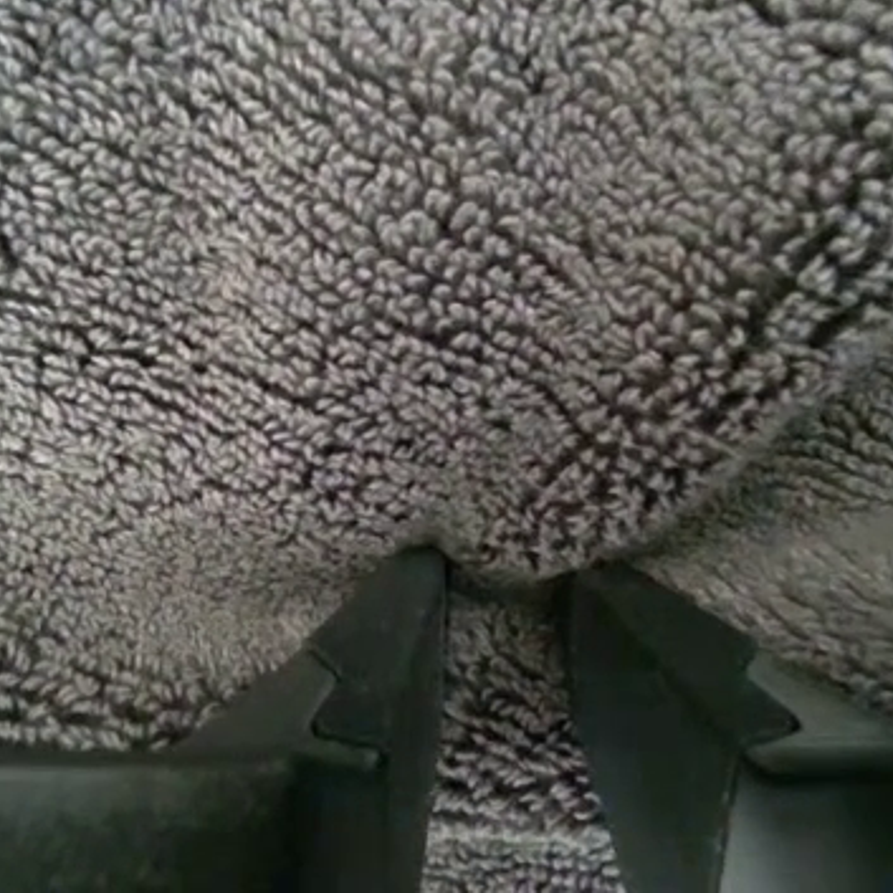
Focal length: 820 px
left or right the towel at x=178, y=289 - Left.
